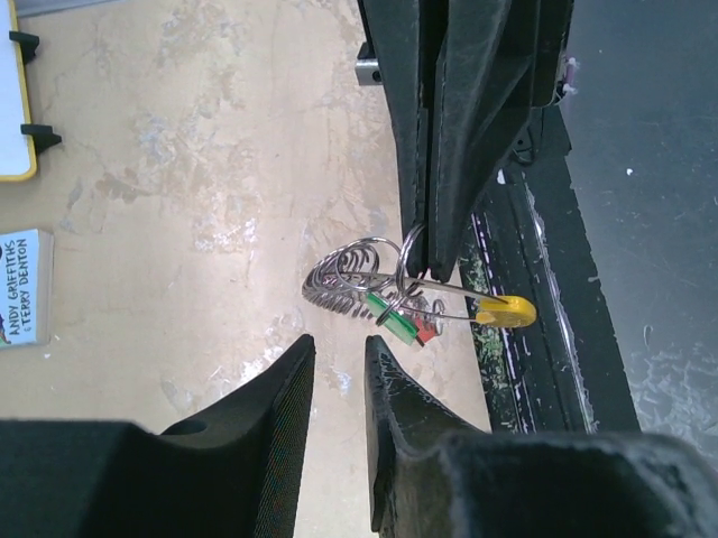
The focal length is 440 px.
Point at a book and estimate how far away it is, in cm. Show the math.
Position in the image: (26, 251)
Endpoints: (26, 230), (26, 344)
Size in pixels = 344 − 230 = 114 px
Real size ≈ 13.2 cm
Distance from the camera = focal length × real size ÷ size in pixels = 440 × 13.2 ÷ 114 = 50.9 cm
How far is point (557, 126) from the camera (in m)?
0.503
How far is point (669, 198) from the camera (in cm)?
47.3
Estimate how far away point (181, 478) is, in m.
0.047
